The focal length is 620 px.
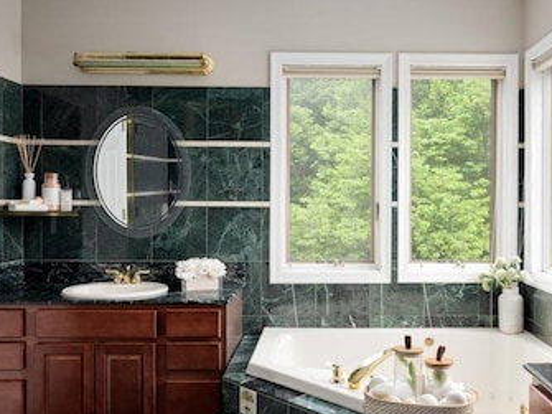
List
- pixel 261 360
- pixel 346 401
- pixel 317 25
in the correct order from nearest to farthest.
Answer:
pixel 346 401 < pixel 261 360 < pixel 317 25

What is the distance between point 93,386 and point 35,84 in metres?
1.78

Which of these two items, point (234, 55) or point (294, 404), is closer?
point (294, 404)

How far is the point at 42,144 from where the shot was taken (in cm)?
383

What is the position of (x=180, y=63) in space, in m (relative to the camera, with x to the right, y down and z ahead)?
(-0.53, -0.81, 3.64)

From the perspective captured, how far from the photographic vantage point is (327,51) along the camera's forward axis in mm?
3636

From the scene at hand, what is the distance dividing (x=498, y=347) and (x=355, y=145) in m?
1.43

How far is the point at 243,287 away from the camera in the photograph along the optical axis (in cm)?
363

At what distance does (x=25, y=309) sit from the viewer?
10.6 ft

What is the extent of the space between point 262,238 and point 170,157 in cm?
72

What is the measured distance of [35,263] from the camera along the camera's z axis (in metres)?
3.83

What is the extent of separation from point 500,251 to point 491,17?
54.6 inches

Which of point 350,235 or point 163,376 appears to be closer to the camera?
point 163,376

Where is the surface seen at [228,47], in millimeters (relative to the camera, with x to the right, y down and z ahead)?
(-269, -934, 3713)

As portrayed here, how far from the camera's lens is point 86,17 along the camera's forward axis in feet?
12.5

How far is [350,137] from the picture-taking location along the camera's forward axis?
3718 millimetres

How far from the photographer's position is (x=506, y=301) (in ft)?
11.1

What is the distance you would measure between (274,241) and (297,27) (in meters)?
1.26

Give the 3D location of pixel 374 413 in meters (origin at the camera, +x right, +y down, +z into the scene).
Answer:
(0.36, 0.74, 2.19)

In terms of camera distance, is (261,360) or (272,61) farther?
(272,61)

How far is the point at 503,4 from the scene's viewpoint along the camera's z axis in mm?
3537

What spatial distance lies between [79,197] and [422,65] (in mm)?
2150

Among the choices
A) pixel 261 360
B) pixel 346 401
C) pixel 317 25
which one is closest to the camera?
pixel 346 401
